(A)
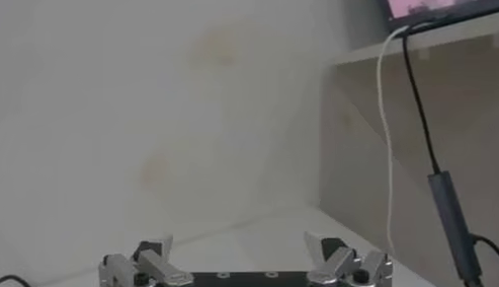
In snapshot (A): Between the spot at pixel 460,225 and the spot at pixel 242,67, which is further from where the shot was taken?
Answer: The farther one is the spot at pixel 242,67.
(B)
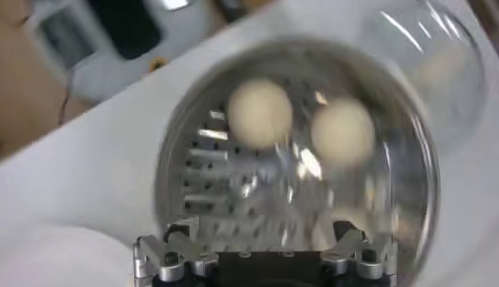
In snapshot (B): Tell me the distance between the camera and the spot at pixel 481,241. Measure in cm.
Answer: I'd say 57.8 centimeters.
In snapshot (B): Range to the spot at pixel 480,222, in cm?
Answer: It's about 58.0 centimeters away.
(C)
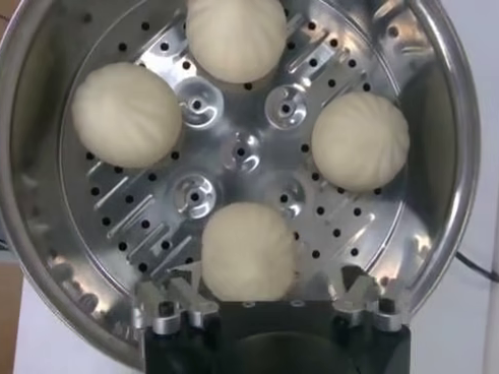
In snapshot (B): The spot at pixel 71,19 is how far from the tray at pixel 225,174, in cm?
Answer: It comes to 90.6 centimeters.
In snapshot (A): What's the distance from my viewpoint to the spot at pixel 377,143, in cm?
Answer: About 67.8 centimeters.
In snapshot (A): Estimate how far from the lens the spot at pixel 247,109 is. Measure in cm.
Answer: Maybe 60.6 centimeters.
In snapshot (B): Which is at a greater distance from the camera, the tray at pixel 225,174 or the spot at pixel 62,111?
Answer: The spot at pixel 62,111, I'd say.
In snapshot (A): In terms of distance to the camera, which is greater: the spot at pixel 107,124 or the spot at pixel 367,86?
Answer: That's the spot at pixel 367,86.
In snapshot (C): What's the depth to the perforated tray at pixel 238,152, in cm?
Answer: Depth: 27.2 centimeters.
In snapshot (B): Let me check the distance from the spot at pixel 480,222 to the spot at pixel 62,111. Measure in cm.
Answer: I'd say 130.3 centimeters.
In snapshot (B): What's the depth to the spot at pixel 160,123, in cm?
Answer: It's 48.2 centimeters away.
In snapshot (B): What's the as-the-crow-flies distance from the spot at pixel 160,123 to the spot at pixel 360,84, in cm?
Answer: It comes to 30.3 centimeters.
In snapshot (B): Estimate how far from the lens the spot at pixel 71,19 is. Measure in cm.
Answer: Close to 94.6 centimeters.
